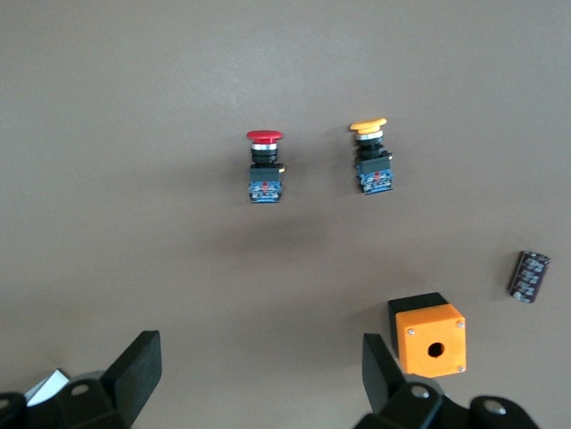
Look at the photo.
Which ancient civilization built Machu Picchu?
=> The Inca
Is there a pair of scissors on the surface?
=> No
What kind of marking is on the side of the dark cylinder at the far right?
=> Pale printed markings
In the actual world, pixel (87, 266) is how far from the small dark cylinder @ (529, 275)?
=> About 22.0 inches
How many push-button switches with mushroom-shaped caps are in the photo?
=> There are two push-button switches with mushroom-shaped caps.
What distance is the small dark cylinder @ (529, 275) from the camera at?
=> About 17.1 inches
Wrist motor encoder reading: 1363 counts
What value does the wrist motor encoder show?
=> The wrist motor encoder shows 1363 counts.
